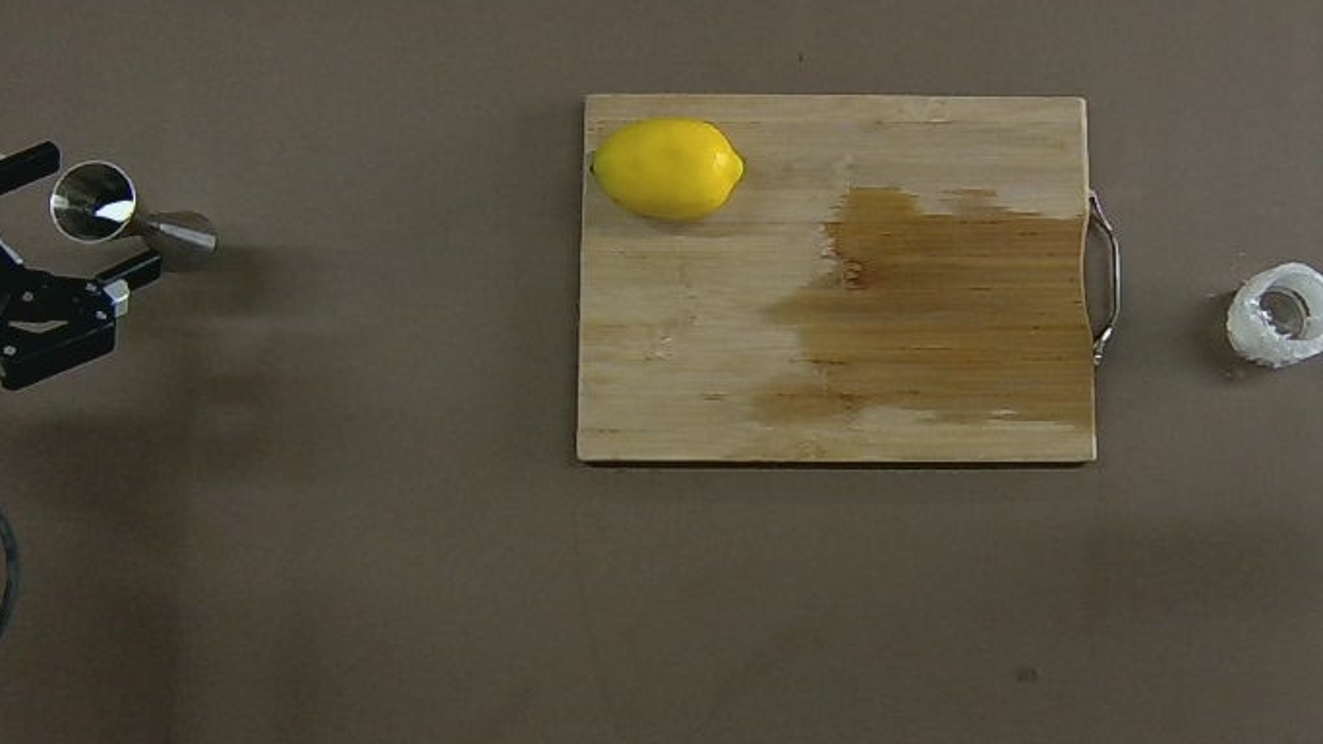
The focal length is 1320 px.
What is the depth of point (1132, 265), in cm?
88.9
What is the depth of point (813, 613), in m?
0.854
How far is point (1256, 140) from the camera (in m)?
0.898
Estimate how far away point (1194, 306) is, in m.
0.885
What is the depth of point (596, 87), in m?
0.895
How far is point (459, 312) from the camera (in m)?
0.881
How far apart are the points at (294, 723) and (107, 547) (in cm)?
16.5
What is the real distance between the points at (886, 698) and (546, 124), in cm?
44.0
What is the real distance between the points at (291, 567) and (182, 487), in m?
0.086
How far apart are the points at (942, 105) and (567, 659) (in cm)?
43.8
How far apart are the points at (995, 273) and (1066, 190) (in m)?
0.076
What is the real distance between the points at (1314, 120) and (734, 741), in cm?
56.5
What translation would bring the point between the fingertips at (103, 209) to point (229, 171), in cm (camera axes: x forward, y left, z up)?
11.1, -2.6, 3.4
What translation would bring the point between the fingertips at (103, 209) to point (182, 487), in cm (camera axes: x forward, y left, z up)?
7.6, -1.1, -17.4
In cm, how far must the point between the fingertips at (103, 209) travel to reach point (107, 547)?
22.5
